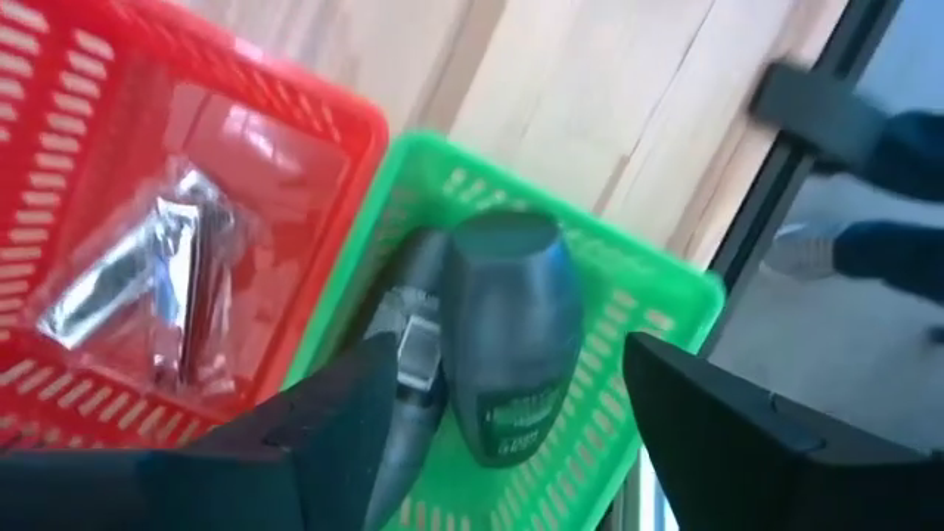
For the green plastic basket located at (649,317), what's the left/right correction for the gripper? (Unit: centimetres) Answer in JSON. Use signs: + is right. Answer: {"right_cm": 4.9}
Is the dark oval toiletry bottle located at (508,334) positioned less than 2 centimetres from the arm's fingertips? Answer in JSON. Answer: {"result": false}
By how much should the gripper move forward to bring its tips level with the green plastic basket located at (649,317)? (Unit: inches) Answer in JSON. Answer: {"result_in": 2.0}
